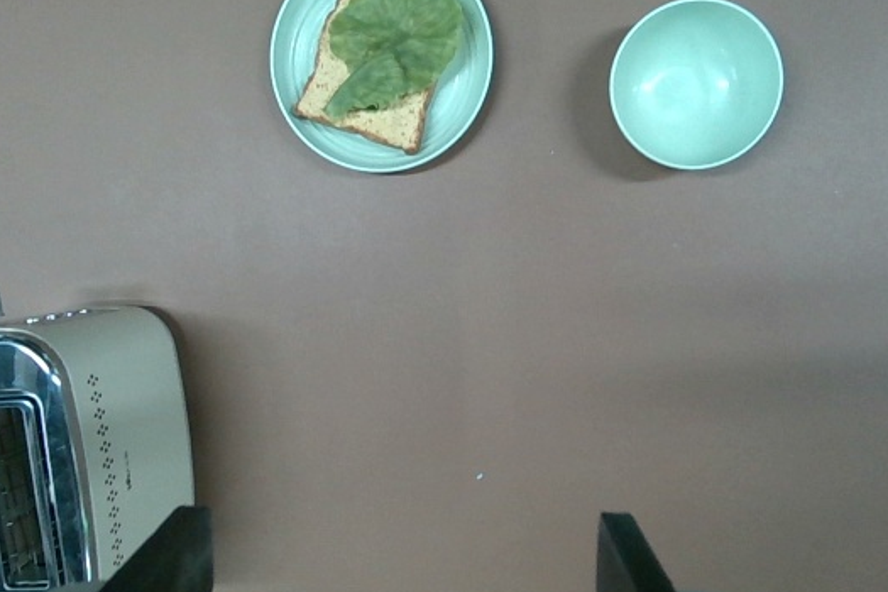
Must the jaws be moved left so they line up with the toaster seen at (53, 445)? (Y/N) Y
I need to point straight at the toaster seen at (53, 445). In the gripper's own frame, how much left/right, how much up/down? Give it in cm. 27.7 centimetres left and 7.1 centimetres down
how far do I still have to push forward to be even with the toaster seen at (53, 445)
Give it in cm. 30.3 centimetres
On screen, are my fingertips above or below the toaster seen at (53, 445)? below
